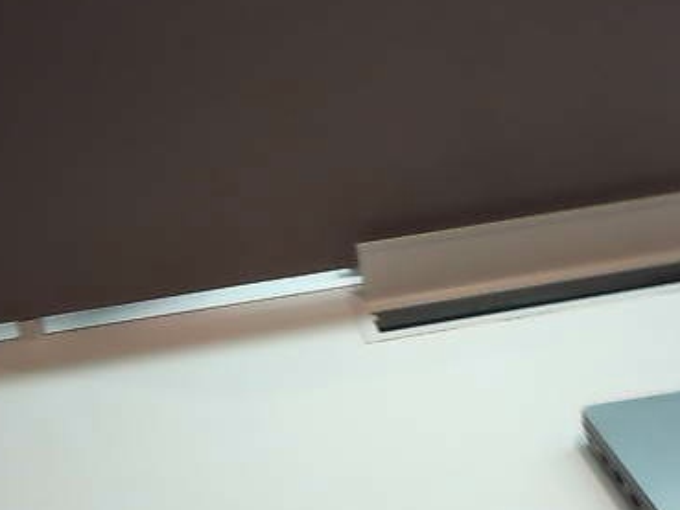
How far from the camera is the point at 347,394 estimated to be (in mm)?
593

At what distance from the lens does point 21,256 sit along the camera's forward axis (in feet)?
2.53

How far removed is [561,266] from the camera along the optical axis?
796mm

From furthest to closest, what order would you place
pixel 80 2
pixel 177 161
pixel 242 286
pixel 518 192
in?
pixel 242 286 > pixel 518 192 > pixel 177 161 > pixel 80 2

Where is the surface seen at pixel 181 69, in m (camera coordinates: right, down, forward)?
(-0.136, -0.160, 0.733)

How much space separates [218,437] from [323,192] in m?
0.30

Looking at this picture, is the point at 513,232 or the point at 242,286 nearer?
the point at 513,232

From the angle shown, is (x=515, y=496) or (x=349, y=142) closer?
(x=515, y=496)

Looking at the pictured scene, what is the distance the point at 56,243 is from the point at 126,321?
3.91 inches

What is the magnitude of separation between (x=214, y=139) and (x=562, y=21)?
33.2 centimetres

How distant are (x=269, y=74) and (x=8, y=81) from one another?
0.712ft

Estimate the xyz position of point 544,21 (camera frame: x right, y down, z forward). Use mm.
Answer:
(185, -211, 759)

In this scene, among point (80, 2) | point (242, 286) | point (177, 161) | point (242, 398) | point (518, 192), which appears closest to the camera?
point (242, 398)

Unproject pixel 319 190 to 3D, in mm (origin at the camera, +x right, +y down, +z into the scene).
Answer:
(-19, -60, 784)

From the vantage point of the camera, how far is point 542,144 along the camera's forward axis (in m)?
0.80

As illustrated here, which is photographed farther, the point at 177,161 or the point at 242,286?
the point at 242,286

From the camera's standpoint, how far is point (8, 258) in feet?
2.53

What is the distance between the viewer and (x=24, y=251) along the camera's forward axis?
2.530 ft

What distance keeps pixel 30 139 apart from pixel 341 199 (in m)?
0.28

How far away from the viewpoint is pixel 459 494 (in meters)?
0.46

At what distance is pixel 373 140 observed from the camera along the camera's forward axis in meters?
0.77

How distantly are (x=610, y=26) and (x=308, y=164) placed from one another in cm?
30.4

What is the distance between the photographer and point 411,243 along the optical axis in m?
0.78
